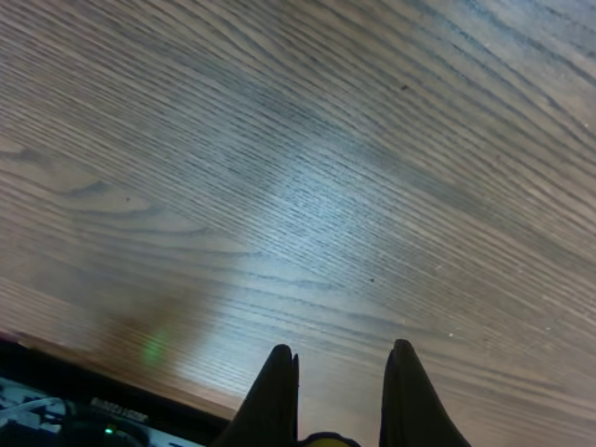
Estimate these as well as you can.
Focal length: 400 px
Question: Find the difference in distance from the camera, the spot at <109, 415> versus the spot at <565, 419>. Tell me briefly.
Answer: Estimated 2.0 inches.

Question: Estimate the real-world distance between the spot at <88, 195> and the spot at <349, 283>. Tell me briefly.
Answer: 6.1 inches or so.

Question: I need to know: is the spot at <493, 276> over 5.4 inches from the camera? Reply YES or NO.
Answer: YES

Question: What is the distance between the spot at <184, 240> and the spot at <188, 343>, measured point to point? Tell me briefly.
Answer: Looks like 4.0 inches.

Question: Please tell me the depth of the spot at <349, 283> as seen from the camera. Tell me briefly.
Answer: Estimated at 9.4 inches.

